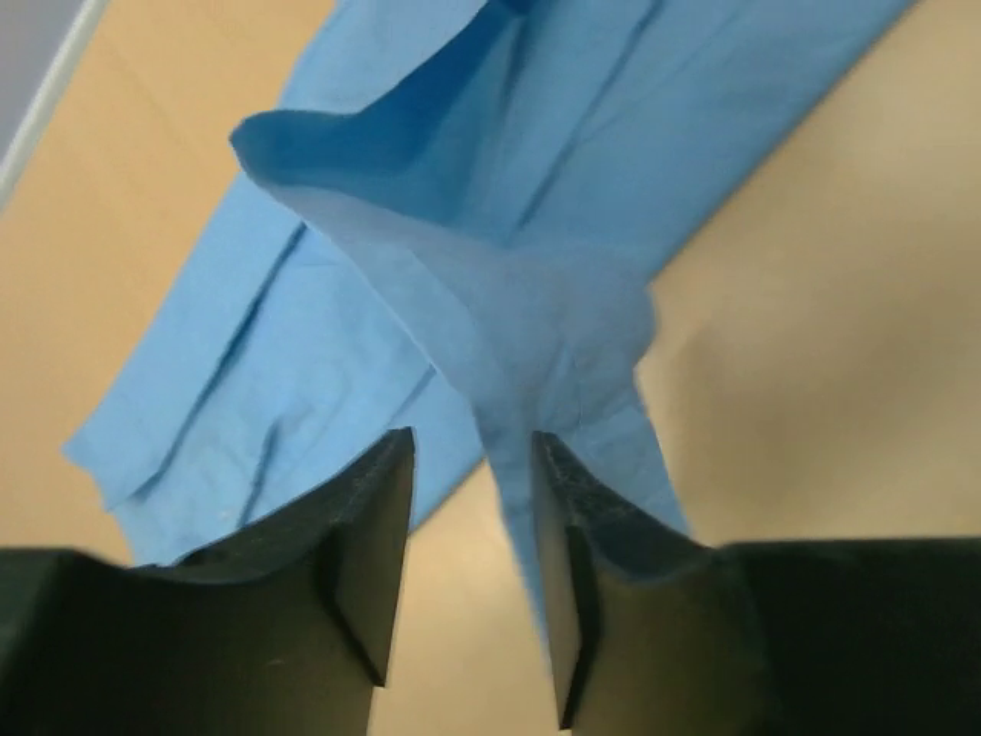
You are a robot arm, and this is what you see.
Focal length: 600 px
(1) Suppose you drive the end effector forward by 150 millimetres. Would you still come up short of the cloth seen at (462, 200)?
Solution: Yes.
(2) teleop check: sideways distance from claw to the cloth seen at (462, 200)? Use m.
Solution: That's 0.011 metres left.
